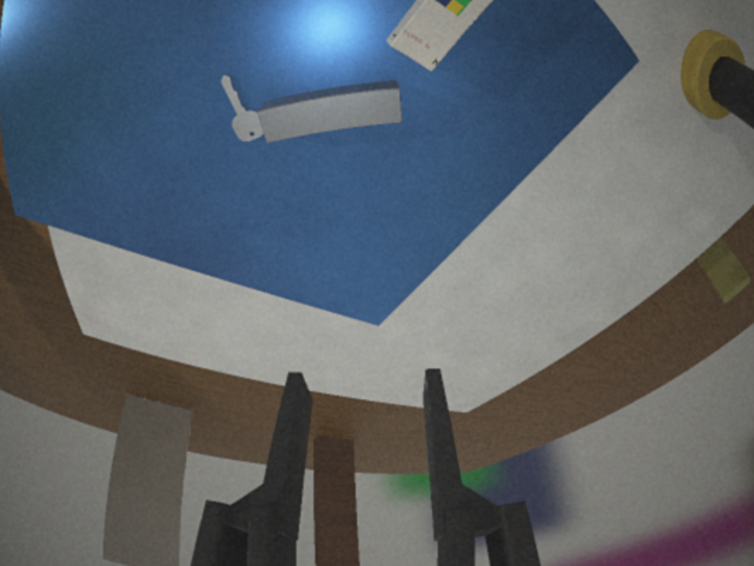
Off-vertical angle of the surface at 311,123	90 degrees
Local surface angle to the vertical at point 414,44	90 degrees
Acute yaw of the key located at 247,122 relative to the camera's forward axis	11 degrees
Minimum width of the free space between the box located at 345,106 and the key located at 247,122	0.4 cm
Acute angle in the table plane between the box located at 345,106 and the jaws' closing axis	3 degrees
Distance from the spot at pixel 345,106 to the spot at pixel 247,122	7.7 cm
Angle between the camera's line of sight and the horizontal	42 degrees
